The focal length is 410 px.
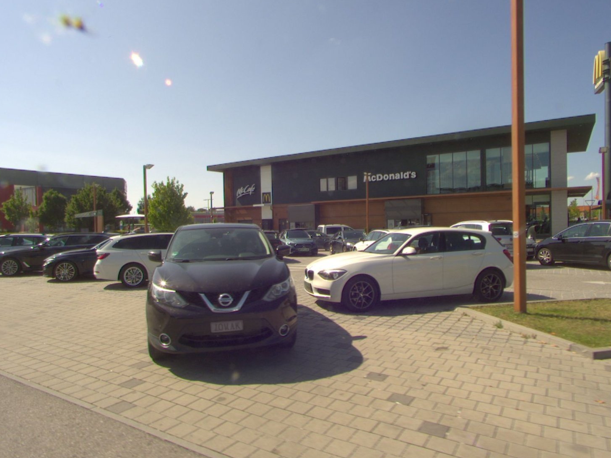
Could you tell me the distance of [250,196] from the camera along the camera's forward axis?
51.8 metres

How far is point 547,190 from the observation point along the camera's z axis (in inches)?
1321

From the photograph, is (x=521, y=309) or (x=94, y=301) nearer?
(x=521, y=309)

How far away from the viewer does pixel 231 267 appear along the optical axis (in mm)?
4887

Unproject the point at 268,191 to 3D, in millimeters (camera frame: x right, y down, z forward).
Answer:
(-4534, -4389, 50249)

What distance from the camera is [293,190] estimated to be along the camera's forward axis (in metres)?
48.4

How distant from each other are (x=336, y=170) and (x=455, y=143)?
41.0ft

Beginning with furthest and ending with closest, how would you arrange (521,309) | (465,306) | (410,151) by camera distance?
(410,151)
(465,306)
(521,309)

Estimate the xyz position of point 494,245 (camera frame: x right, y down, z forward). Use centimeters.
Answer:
(375, 32, 828)

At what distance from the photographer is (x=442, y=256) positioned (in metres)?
7.81

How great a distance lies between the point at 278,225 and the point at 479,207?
2245 centimetres

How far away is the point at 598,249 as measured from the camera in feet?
43.2

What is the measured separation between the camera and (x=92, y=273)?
42.5ft

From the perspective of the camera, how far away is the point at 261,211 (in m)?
51.0

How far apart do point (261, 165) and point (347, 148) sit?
11894 mm

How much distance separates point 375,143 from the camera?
134 feet

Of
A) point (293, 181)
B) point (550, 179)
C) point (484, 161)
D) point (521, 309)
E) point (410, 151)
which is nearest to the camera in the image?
point (521, 309)

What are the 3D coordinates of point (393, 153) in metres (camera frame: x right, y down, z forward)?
(8.91, -7.29, 41.83)

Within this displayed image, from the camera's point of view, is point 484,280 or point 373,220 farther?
point 373,220

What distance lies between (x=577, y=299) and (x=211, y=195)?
1807 inches

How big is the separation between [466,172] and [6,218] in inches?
2854

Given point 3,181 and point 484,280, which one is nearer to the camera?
point 484,280

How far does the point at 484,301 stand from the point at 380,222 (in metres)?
35.0
